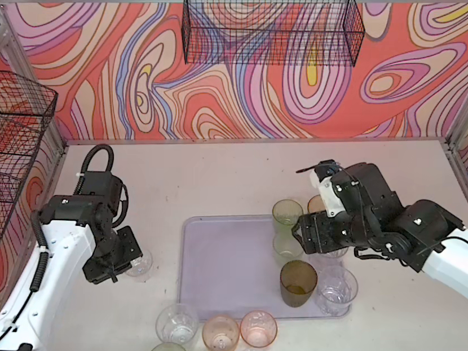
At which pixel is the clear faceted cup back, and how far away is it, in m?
(339, 289), 0.920 m
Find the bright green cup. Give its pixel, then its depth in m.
(287, 211), 0.980 m
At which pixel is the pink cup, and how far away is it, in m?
(258, 328), 0.870 m
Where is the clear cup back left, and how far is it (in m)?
(179, 322), 0.869 m
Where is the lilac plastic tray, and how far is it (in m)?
(227, 264), 0.963 m
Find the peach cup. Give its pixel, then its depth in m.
(221, 333), 0.862 m
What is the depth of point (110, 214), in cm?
61.8
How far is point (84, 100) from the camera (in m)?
1.15
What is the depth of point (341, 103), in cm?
117.7
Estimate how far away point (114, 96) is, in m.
1.15
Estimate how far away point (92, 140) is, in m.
1.26
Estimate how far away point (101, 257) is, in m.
0.68
